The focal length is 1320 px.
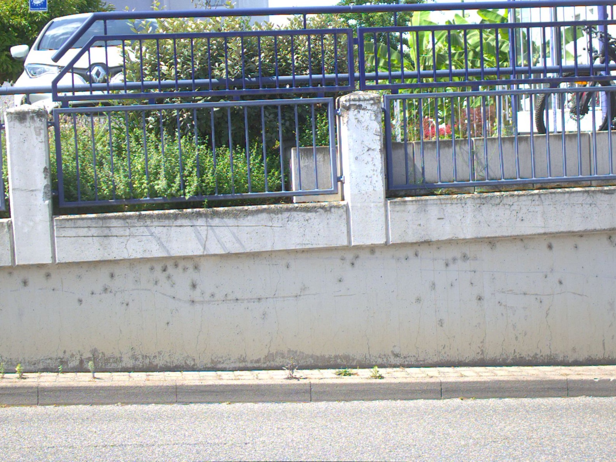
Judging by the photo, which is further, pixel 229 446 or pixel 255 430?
pixel 255 430

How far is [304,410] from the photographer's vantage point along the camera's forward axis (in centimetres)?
963

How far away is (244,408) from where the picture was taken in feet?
32.0

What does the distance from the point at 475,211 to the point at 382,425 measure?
84.0 inches

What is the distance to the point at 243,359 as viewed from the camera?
403 inches

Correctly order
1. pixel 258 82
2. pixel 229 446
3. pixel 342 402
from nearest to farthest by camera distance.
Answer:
1. pixel 229 446
2. pixel 342 402
3. pixel 258 82

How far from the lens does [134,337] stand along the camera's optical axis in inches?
398

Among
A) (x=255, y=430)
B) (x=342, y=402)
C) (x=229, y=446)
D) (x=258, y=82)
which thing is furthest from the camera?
(x=258, y=82)

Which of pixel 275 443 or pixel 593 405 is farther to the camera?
pixel 593 405

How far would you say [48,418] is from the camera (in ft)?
30.1

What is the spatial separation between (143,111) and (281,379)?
2.29 metres

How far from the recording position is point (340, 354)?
10.4 m

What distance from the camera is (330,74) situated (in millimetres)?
10900

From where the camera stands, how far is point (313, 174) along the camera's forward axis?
1045 centimetres

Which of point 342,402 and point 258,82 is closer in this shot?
point 342,402

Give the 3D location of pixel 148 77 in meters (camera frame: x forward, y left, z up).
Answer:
(11.20, 1.36, 1.30)

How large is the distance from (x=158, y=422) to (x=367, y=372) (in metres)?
1.94

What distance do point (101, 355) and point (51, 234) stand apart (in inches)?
39.1

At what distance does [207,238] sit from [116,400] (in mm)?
1405

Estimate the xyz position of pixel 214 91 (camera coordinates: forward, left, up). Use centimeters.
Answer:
(1056, 75, 111)

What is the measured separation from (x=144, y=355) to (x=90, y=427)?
126 cm

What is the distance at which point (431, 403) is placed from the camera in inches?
391

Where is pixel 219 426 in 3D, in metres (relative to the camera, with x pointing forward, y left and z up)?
(8.91, 0.60, -1.31)
